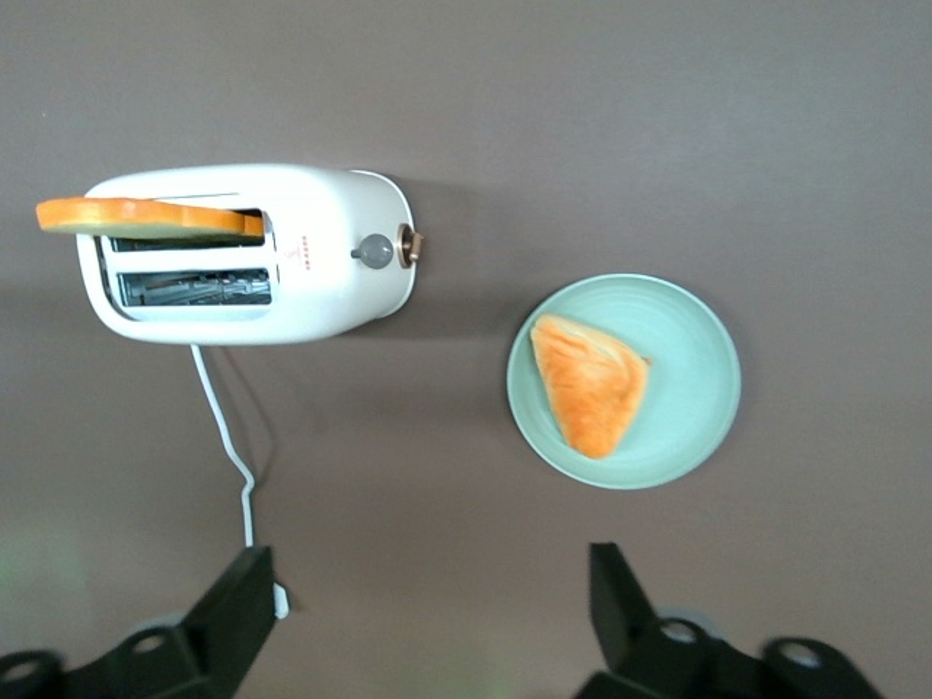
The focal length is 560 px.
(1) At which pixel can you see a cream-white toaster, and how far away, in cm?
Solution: <324, 299>, 39.2cm
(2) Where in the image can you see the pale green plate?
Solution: <701, 421>
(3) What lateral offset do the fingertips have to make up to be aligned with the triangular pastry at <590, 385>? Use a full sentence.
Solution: The sideways correction needed to align the end effector with the triangular pastry at <590, 385> is 10.8cm to the right.
